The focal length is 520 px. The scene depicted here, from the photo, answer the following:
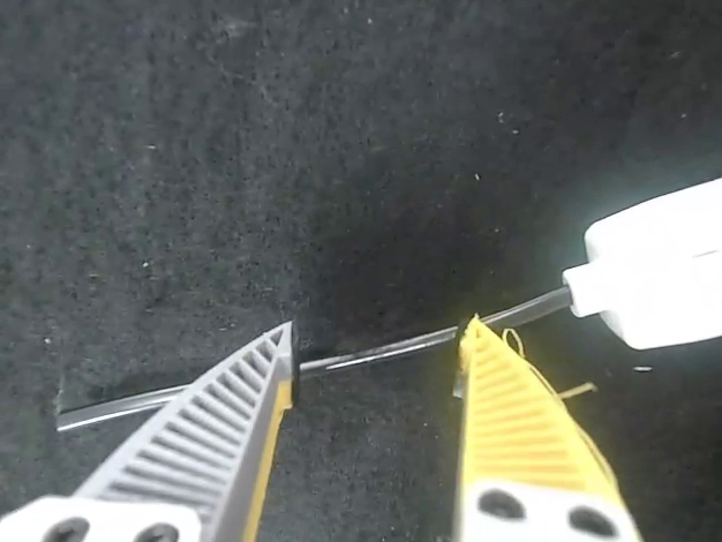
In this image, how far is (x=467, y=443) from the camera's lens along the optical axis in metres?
0.09

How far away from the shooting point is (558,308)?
0.13 m

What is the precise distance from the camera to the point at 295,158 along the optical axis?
0.12 meters

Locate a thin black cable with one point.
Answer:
(375,355)

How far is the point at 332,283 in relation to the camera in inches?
5.08

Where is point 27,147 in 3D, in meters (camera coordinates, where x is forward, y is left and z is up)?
(0.116, 0.075, 0.028)

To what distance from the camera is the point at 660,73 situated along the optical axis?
116 mm

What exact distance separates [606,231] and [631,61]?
0.121 ft

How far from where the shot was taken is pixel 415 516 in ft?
0.50

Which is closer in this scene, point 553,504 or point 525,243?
point 553,504

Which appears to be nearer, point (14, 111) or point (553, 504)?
point (553, 504)

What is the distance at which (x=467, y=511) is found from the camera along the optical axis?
0.229ft

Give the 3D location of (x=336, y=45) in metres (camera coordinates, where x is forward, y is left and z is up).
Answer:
(0.112, 0.005, 0.048)

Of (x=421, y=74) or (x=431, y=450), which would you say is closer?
(x=421, y=74)

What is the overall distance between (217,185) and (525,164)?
0.233ft

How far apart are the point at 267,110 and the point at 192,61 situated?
0.02 meters

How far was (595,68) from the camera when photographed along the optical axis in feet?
0.38
